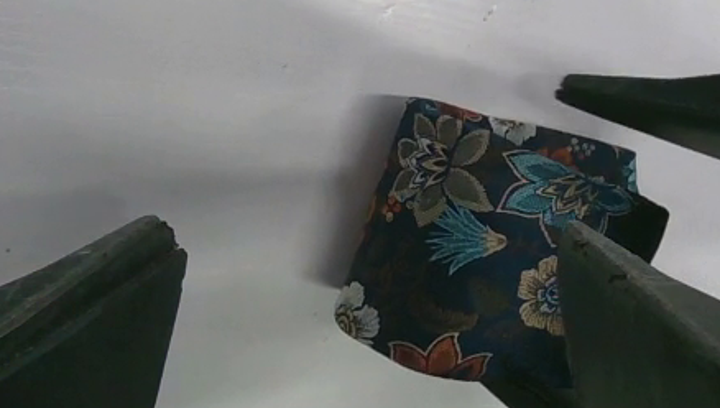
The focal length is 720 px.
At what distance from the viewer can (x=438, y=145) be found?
0.636 feet

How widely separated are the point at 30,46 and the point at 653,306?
14.0cm

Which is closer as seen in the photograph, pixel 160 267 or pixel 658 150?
pixel 160 267

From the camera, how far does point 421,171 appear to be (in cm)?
19.5

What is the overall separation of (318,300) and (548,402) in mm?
77

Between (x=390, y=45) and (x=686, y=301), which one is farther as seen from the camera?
(x=390, y=45)

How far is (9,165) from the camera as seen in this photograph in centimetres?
16.6

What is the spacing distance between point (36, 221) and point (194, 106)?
4.7 cm

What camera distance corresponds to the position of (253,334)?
0.223m

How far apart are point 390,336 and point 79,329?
10.6 cm

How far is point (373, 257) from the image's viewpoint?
0.202 metres

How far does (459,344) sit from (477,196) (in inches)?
1.59

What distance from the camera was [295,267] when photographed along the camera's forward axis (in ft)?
0.734

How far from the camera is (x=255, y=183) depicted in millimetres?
206

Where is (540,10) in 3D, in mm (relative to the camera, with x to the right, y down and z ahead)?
(65, -70, 252)

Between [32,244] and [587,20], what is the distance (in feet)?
0.682

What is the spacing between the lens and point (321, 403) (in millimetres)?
248

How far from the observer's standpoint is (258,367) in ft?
0.748

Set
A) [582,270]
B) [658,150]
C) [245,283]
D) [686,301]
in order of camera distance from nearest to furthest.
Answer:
[686,301] < [582,270] < [245,283] < [658,150]

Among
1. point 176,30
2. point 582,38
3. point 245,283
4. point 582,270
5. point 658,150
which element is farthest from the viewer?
point 658,150

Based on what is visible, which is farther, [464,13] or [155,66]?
[464,13]

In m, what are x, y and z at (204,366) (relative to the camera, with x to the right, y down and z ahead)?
(-0.046, 0.047, 0.216)

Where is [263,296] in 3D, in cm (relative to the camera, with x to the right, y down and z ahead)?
(-2.9, 2.8, 22.0)
